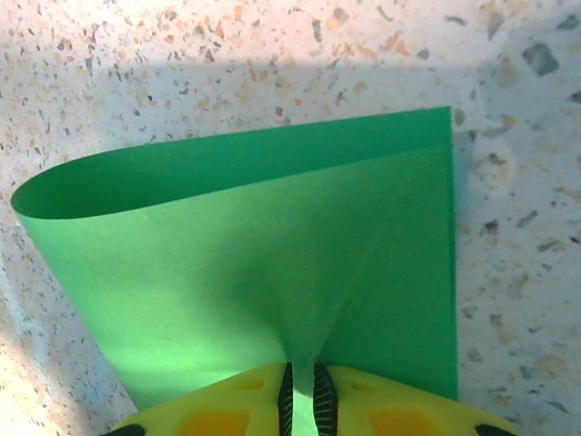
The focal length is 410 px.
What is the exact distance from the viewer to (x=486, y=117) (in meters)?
0.061

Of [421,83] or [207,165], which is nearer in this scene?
[421,83]

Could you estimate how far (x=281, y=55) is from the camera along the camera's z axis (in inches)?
3.02

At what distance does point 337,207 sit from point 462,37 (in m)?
0.034

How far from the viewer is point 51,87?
117 mm

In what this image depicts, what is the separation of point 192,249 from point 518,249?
0.218ft

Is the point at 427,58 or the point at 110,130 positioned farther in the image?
the point at 110,130

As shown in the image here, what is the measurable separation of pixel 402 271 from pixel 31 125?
11.9cm

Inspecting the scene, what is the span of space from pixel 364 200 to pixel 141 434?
0.173 ft

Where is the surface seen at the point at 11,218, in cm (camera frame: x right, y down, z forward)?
(-10.1, 0.0, 15.0)

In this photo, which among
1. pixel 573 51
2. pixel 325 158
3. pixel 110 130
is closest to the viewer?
pixel 573 51

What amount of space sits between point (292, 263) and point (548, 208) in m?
0.047

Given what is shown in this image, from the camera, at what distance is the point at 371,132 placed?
0.071m

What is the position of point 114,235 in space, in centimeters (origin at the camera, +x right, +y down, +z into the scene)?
(-4.3, 0.4, 10.2)

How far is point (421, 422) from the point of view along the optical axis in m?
0.068

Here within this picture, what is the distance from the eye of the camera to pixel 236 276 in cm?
9.2

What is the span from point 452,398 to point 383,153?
0.048 meters

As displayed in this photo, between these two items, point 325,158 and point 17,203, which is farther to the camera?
point 17,203

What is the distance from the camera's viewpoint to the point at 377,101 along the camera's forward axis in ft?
0.228

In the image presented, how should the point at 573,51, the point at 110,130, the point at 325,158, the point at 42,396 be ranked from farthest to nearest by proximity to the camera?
the point at 42,396 > the point at 110,130 > the point at 325,158 > the point at 573,51

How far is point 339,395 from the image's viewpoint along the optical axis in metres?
0.071

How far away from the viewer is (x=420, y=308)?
75 mm

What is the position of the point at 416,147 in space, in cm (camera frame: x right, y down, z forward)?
(2.1, -1.2, 6.8)
